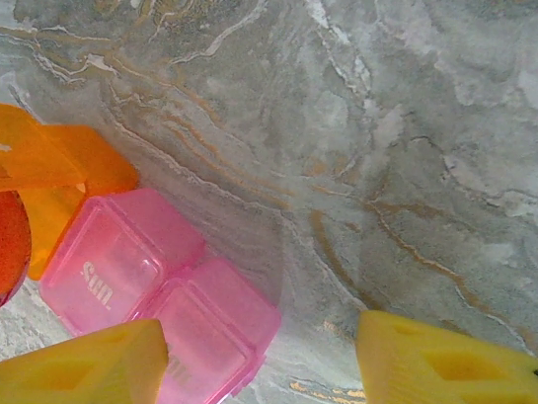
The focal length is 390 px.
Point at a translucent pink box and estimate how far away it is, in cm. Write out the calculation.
Location: (131, 260)
Edges: (73, 222), (240, 389)
Span in pixels = sqrt((240 - 73)^2 + (389 - 222)^2) = 236 px
True span ≈ 5.7 cm
Depth = focal length * true span / span in pixels = 390 * 5.7 / 236 = 9.4 cm
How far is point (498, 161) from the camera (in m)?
0.081
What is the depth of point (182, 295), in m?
0.090
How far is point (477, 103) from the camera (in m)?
0.081
